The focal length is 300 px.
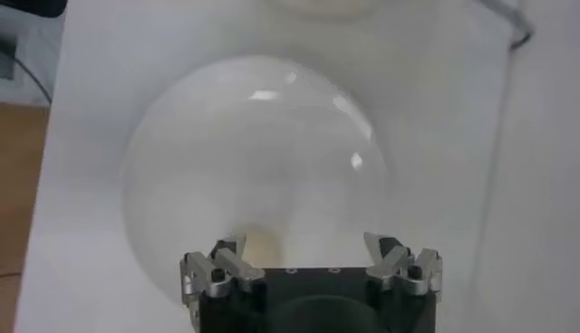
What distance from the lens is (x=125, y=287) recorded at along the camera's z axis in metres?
0.332

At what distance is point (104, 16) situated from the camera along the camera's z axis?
31.8 cm

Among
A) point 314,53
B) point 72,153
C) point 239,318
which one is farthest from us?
point 314,53

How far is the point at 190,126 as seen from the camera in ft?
1.105

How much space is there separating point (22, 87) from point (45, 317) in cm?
67.0

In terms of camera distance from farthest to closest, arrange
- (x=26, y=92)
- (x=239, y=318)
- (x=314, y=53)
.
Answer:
1. (x=26, y=92)
2. (x=314, y=53)
3. (x=239, y=318)

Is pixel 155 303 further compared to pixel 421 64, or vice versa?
pixel 421 64

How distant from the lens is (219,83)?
13.34 inches

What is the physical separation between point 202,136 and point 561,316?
0.544 meters

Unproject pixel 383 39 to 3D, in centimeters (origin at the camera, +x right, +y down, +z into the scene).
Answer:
(11.9, -16.9, 38.9)

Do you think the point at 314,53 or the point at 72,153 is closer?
the point at 72,153

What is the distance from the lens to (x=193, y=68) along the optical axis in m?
0.341

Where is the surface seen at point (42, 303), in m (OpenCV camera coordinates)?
(-0.267, 0.144, 0.313)

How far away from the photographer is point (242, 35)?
35.3 cm

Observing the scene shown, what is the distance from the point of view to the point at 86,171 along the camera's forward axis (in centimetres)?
31.9

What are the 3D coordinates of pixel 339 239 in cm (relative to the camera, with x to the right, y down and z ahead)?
(6.0, 9.4, 38.9)

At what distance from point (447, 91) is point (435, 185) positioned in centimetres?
13.0

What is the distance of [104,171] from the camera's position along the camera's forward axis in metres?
0.324

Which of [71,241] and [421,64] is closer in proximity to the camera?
[71,241]

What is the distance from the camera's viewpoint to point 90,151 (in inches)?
12.57

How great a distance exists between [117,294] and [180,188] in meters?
0.137

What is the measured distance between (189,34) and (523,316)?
0.570 metres

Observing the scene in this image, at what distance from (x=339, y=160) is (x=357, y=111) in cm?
6.6
